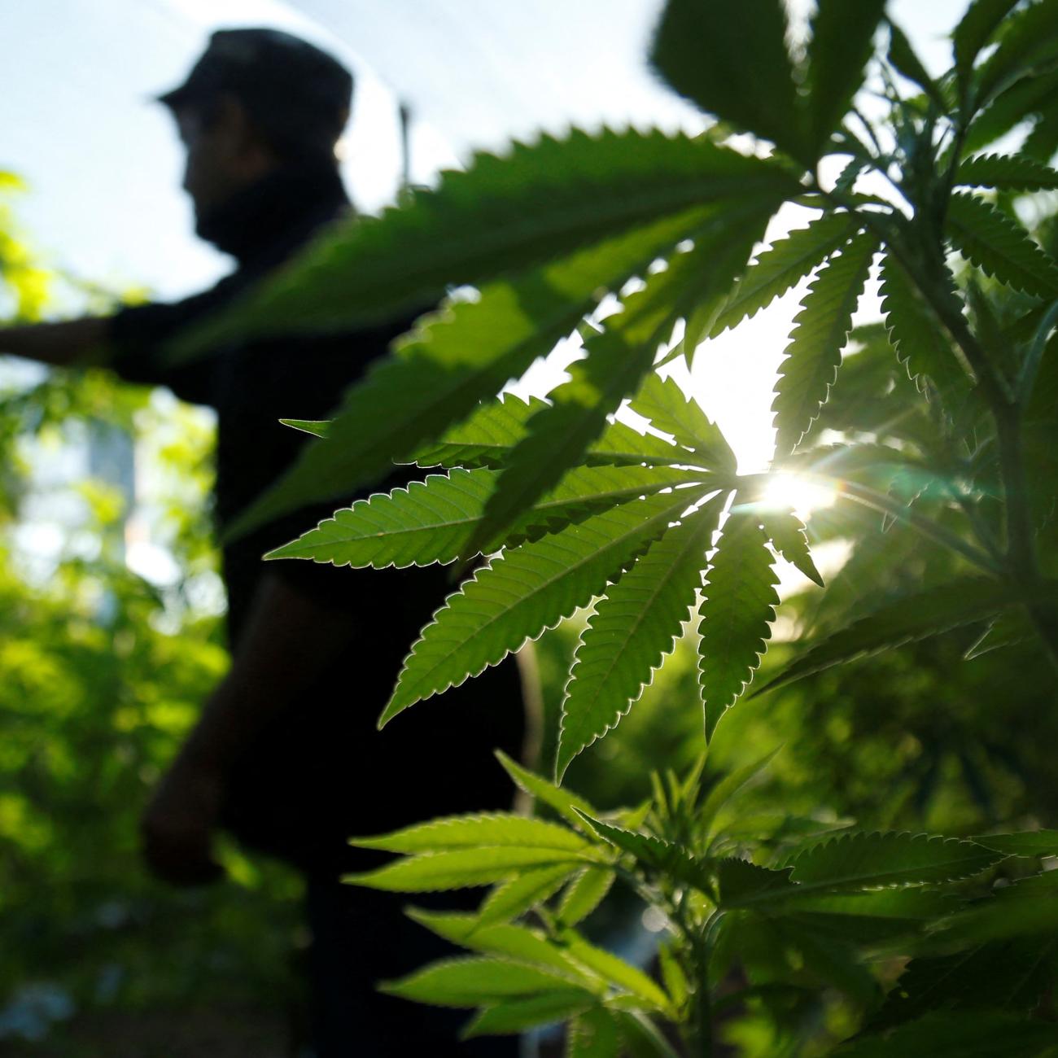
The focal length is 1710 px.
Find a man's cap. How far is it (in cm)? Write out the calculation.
Location: (270, 77)
Edges: (194, 67), (350, 90)
Size in pixels = sqrt((350 - 194)**2 + (90 - 67)**2) = 158 px
Real size ~ 21.5 cm
Depth = focal length * real size / size in pixels = 1710 * 21.5 / 158 = 232.7 cm
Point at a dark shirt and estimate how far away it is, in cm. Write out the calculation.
Location: (387, 610)
Edges: (229, 203), (387, 828)
Size in pixels = sqrt((387 - 229)**2 + (828 - 203)**2) = 645 px
Real size ~ 72.7 cm
Depth = focal length * real size / size in pixels = 1710 * 72.7 / 645 = 192.7 cm
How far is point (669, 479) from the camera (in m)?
1.001
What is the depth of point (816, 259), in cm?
101.2
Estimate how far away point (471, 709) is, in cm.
191.3
